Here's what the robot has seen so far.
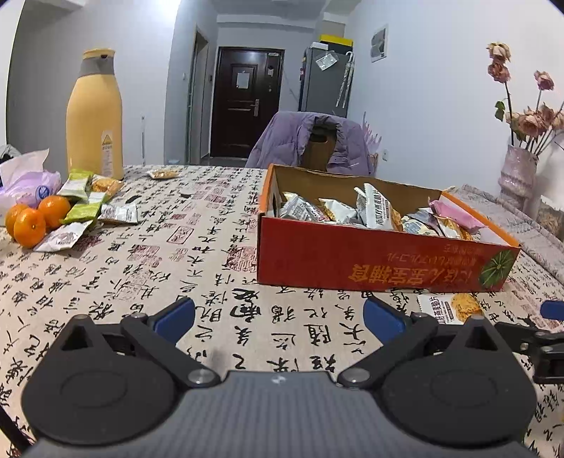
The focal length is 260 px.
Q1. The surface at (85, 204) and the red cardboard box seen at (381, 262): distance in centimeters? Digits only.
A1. 40.9

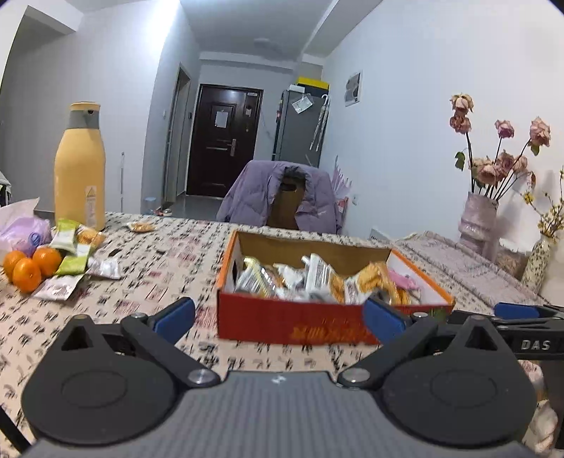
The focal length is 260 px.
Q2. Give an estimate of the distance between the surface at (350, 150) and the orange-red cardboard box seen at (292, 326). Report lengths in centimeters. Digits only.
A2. 223.9

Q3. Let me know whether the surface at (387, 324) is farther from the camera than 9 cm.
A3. Yes.

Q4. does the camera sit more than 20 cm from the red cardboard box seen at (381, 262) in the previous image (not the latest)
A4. Yes.

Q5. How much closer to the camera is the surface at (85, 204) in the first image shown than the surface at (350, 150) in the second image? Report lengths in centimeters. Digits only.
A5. 196.2

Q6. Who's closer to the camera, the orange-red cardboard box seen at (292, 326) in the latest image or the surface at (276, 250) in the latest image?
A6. orange-red cardboard box seen at (292, 326) in the latest image

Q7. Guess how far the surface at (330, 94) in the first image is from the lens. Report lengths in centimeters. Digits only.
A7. 281.8

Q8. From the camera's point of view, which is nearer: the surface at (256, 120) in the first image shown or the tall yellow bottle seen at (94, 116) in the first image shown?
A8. tall yellow bottle seen at (94, 116) in the first image shown

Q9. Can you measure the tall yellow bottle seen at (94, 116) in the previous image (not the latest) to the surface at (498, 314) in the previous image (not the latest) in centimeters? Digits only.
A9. 73.9

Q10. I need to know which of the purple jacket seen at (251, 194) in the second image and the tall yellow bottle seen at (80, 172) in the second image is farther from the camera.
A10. purple jacket

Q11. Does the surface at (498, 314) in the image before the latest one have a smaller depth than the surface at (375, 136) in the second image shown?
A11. Yes.

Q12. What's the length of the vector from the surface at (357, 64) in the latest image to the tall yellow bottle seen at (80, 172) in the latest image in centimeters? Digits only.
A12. 253.8

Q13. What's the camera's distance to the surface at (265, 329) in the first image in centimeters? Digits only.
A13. 19.7

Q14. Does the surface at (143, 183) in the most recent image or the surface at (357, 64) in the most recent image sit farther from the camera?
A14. surface at (143, 183) in the most recent image

